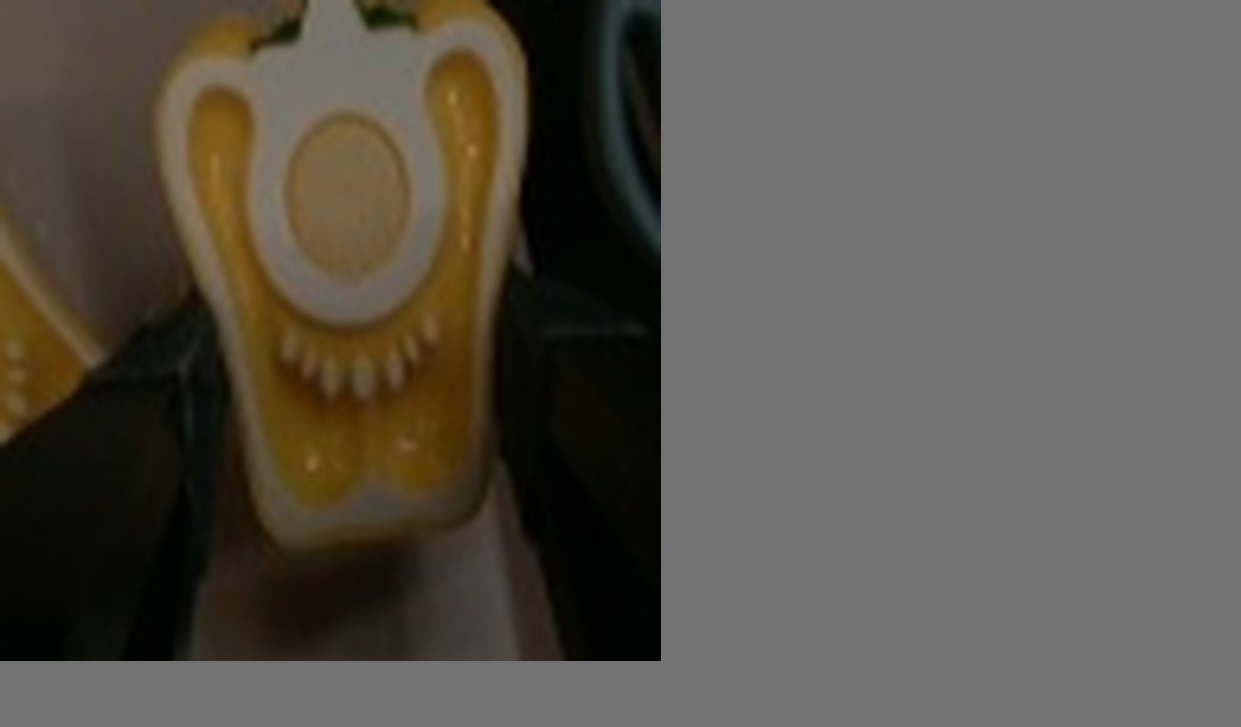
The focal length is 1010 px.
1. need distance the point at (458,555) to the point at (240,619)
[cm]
about 4.4 centimetres
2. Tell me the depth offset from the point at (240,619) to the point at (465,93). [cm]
about -7.0 centimetres
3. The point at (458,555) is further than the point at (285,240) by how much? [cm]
about 7.6 centimetres
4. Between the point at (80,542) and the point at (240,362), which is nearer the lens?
the point at (80,542)
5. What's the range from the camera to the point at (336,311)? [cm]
about 12.9 centimetres
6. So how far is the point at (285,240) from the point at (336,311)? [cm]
about 0.9 centimetres
